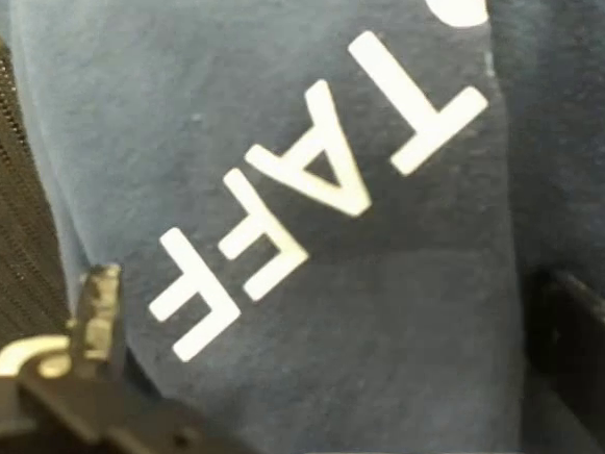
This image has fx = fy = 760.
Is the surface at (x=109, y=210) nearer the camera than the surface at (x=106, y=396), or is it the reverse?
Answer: surface at (x=106, y=396)
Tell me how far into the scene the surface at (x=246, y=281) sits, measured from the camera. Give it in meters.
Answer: 0.166
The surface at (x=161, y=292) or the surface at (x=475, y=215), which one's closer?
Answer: surface at (x=475, y=215)
